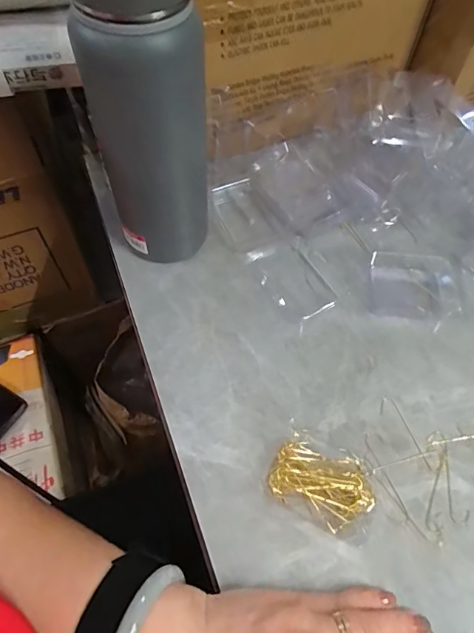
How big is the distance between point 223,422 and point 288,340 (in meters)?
0.09

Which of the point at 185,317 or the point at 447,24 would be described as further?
the point at 447,24

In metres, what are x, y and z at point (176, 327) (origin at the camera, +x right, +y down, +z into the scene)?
(-0.054, 0.009, 0.388)

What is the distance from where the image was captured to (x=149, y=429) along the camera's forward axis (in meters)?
0.67

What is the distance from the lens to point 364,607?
11.09 inches

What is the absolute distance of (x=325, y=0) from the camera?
1.239 feet

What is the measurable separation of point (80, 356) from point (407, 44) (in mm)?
748

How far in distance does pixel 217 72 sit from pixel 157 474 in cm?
44.1

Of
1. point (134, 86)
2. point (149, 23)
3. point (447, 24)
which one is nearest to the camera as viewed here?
point (149, 23)

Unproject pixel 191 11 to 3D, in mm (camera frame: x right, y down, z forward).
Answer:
(-27, -183, 243)

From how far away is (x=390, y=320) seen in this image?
0.40 meters

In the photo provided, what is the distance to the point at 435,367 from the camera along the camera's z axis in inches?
14.77

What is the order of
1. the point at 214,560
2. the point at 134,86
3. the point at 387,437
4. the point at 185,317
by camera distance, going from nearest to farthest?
1. the point at 134,86
2. the point at 214,560
3. the point at 387,437
4. the point at 185,317

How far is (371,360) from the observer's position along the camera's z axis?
37.7 cm

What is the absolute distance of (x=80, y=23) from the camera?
22.8 cm

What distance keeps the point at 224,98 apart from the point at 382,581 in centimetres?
42.6

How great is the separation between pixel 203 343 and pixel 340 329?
122mm

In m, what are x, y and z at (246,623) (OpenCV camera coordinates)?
(0.006, 0.172, 0.264)

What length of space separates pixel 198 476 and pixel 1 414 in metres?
0.41

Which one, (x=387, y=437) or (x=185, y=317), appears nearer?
(x=387, y=437)

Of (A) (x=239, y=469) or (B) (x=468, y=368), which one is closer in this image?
(A) (x=239, y=469)

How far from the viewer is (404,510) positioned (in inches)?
12.65

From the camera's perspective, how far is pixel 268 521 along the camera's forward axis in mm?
316
